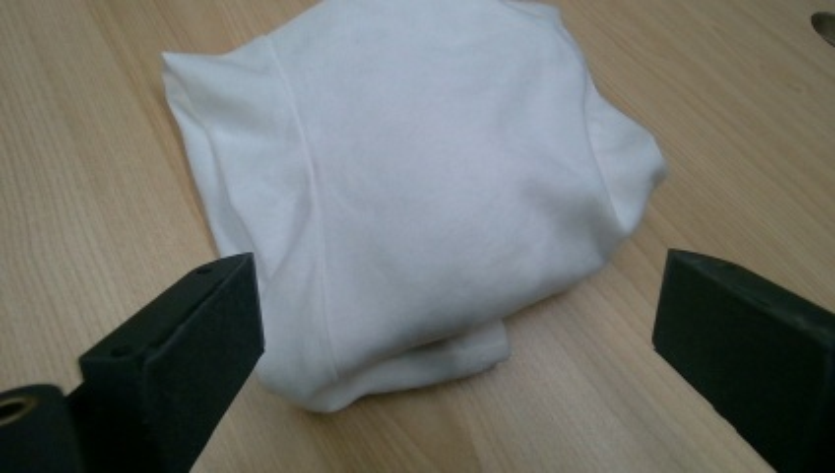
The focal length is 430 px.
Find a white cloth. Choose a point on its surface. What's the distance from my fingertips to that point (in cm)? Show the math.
Where the fingertips would meet: pixel (450, 261), depth ~ 11.2 cm
White cloth: pixel (424, 172), depth ~ 13.5 cm
Forward = object depth - fingertip depth = 13.5 - 11.2 = 2.3 cm
Right of the fingertips ~ -0.6 cm
Down from the fingertips ~ -2.7 cm
Distance = sqrt(forward**2 + right**2 + down**2) = sqrt(2.3**2 + (-0.6)**2 + (-2.7)**2) = 3.6 cm
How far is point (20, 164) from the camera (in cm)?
15.9
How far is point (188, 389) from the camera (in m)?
0.064
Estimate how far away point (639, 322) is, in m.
0.172
